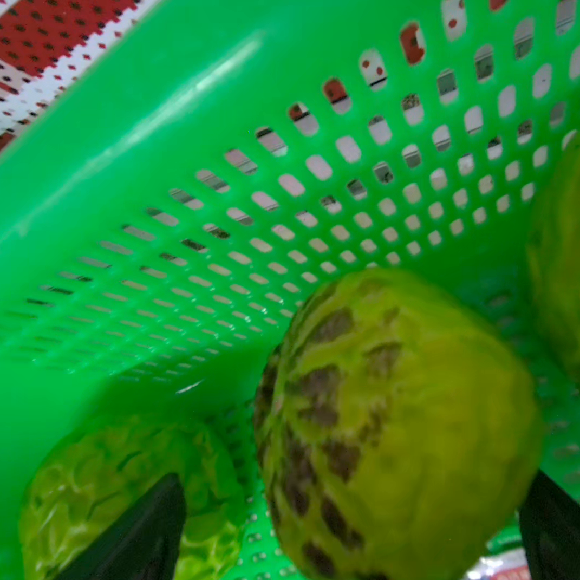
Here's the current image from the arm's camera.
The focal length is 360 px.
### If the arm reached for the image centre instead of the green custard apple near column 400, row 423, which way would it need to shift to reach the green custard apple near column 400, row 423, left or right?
Right

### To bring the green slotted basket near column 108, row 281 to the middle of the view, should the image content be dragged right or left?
Right

